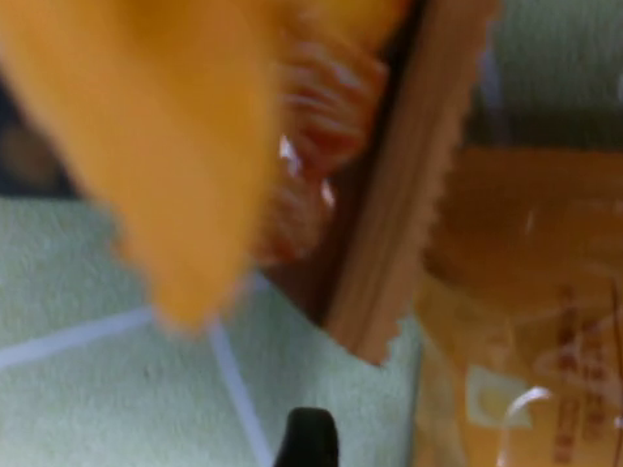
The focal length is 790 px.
Along the viewing direction, how far away is the surface at 312,77? Answer: approx. 0.077 m
What's the range from the camera to the orange bag seen at 564,378? Answer: approx. 0.089 m
which one closer to camera, the surface at 607,462 or the surface at 102,342? Answer: the surface at 607,462
What's the distance to the surface at 562,364 from the camera position? Answer: approx. 0.089 m
How far does the surface at 414,108 lie from the point of view of this shot? Answer: approx. 0.081 m
